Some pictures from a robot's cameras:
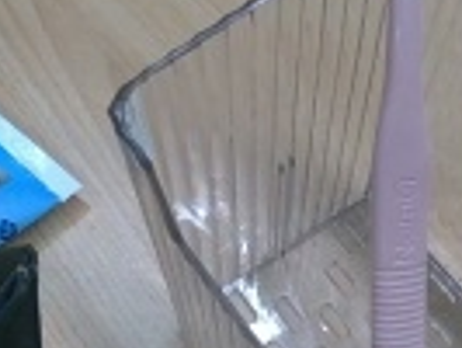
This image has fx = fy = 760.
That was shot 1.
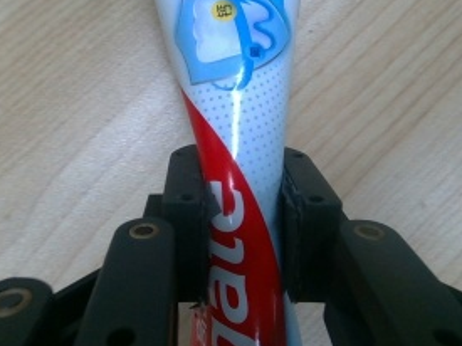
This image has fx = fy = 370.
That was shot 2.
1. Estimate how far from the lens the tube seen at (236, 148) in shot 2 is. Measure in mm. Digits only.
84
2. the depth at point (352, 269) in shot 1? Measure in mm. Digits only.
235
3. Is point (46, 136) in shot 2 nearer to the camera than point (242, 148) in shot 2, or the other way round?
point (242, 148) in shot 2
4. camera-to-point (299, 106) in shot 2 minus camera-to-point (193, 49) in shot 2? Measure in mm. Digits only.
44
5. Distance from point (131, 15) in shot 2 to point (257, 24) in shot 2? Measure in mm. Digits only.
61
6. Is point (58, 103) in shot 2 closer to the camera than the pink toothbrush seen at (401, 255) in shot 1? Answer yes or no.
yes
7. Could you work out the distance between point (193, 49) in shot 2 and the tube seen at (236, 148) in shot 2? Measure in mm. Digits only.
24
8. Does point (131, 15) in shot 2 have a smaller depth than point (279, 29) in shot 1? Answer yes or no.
yes
